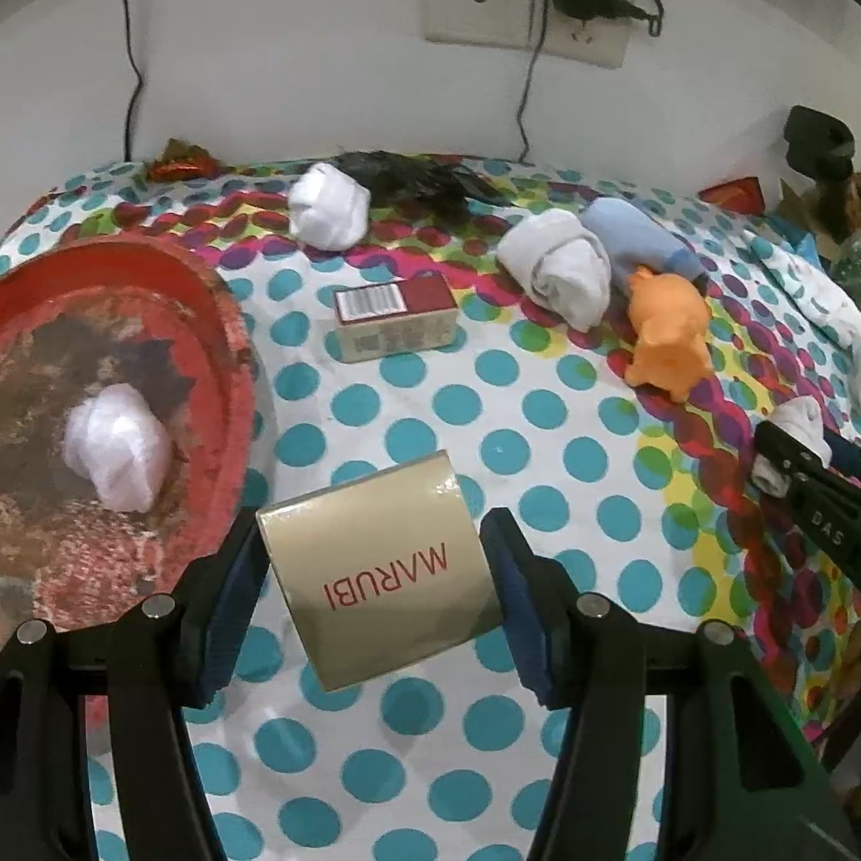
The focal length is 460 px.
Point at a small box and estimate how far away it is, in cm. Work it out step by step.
Pixel: (404, 313)
Edges: (335, 328), (456, 306)
Apparent size = √((456 − 335)² + (328 − 306)²) = 123 px
Real size ≈ 6.2 cm
Depth = focal length × real size ÷ apparent size = 460 × 6.2 ÷ 123 = 23.2 cm
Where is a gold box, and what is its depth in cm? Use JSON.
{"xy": [379, 564], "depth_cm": 9.0}
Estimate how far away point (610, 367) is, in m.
0.237
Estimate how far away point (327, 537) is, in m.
0.090
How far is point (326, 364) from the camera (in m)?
0.241
